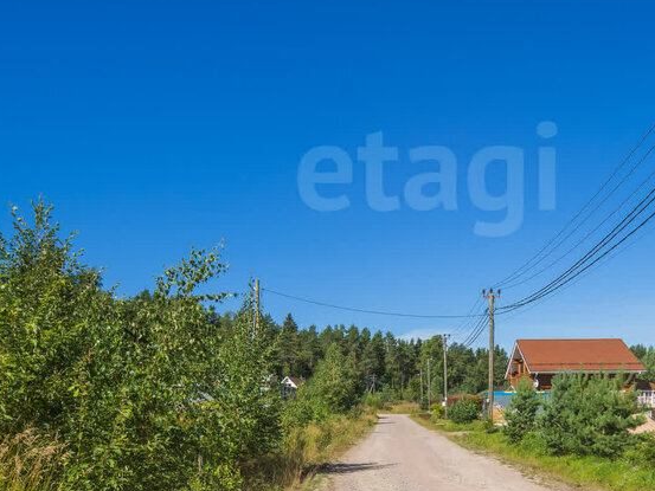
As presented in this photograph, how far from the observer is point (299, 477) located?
15.3 metres

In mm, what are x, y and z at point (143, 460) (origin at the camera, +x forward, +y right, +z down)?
(6810, -1956, 2391)

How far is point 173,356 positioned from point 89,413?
47.3 inches

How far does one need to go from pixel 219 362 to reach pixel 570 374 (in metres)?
13.9

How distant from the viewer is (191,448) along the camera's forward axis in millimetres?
7551

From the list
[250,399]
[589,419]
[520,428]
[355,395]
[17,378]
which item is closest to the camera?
[17,378]

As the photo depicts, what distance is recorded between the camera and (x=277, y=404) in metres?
14.9

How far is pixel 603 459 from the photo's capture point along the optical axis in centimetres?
1466

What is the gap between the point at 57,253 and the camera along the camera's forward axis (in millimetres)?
7878

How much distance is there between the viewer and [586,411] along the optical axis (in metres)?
15.4

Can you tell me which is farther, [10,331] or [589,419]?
[589,419]

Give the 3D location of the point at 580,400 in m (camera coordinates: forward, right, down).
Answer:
(15.85, 7.59, 4.67)

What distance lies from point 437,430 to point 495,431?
10.9 m

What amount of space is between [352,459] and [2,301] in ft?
53.6

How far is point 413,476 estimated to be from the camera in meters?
15.9

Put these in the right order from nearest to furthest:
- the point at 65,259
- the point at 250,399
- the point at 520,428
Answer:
the point at 65,259, the point at 250,399, the point at 520,428

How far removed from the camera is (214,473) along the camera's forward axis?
836 cm

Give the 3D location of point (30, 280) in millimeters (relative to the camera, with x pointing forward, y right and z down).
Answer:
(7352, -3378, 406)

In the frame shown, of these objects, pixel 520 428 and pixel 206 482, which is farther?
pixel 520 428

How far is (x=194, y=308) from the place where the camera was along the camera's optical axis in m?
7.60

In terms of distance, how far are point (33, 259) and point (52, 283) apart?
730 millimetres

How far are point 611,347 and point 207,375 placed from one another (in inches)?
1808

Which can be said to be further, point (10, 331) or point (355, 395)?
point (355, 395)
